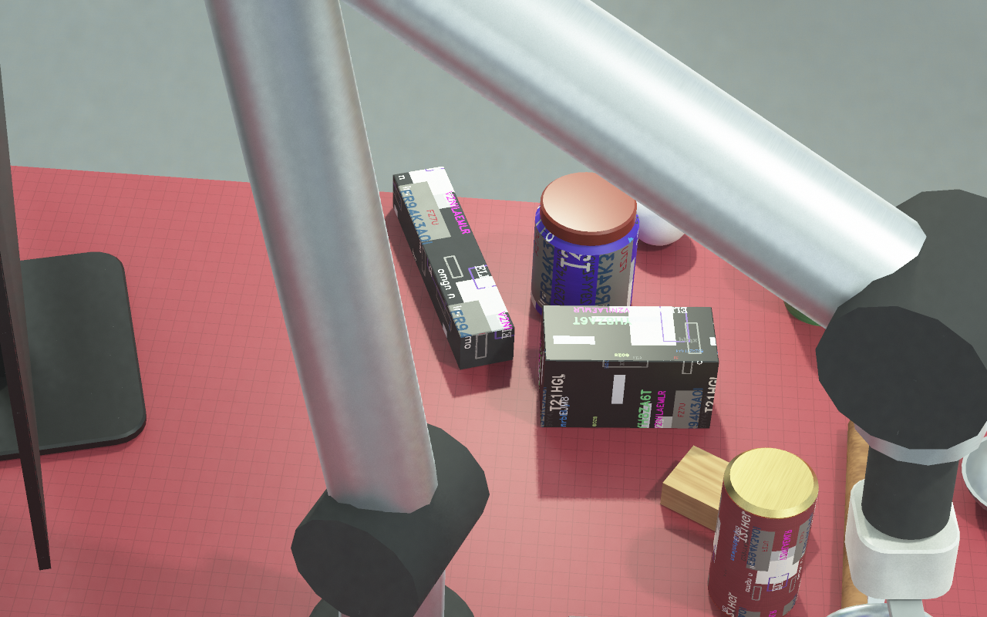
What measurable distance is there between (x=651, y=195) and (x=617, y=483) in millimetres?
588

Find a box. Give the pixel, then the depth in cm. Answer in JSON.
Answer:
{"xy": [627, 366], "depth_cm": 166.0}

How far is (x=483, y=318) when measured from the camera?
68.46 inches

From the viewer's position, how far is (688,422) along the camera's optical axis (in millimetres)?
1703

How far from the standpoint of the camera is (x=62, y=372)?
1.718 m

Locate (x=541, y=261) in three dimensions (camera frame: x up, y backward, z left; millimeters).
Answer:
(38, -1753, -39)

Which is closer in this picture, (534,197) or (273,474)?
(273,474)

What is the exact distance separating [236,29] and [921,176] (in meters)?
1.976

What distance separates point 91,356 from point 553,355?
373 millimetres

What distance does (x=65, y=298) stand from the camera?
5.839ft

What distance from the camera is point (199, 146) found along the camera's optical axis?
9.818 feet

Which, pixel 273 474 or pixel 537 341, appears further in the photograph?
pixel 537 341

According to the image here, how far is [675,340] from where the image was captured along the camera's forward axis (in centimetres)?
167.4

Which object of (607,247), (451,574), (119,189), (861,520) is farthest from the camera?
(119,189)

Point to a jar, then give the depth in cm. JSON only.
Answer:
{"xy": [584, 244], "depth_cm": 171.8}

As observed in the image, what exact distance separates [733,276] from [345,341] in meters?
0.629

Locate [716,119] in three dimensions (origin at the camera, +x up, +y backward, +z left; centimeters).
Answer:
(9.5, -109.4, -11.2)

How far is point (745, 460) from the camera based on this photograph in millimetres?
1518

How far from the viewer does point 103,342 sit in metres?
1.744
